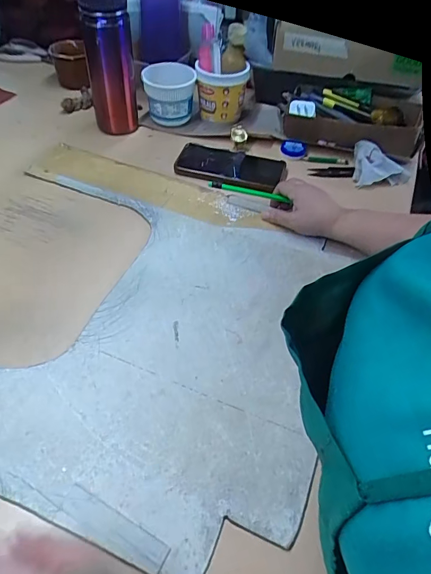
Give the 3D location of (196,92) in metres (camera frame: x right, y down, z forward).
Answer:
(-0.034, -0.340, 0.716)

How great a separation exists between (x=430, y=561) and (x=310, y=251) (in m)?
0.410

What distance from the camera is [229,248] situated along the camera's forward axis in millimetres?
543

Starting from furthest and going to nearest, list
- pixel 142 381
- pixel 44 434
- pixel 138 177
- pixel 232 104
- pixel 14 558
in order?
pixel 232 104 → pixel 138 177 → pixel 142 381 → pixel 44 434 → pixel 14 558

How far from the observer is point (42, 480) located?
1.144 feet

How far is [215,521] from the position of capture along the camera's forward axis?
0.336m

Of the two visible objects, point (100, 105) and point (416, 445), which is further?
point (100, 105)

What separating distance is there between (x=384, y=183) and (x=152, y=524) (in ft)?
1.824

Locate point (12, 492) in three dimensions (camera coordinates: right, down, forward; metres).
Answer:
(-0.169, 0.171, 0.342)

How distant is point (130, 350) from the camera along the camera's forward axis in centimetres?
43.3

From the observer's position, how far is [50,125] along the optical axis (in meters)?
0.709

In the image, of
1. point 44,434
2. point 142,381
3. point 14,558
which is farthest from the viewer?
point 142,381

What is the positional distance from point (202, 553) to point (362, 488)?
18.1cm

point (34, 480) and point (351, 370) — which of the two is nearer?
point (351, 370)

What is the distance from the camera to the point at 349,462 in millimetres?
215

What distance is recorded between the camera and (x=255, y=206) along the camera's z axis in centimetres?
58.5

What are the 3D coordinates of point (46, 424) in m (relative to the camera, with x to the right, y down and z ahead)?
(-0.156, 0.127, 0.379)

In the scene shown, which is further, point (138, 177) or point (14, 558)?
point (138, 177)

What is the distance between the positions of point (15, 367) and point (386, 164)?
0.581 m

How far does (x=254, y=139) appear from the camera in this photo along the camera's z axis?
0.693m

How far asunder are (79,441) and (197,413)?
0.109m

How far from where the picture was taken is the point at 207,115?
2.470 ft

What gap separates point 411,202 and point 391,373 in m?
0.494
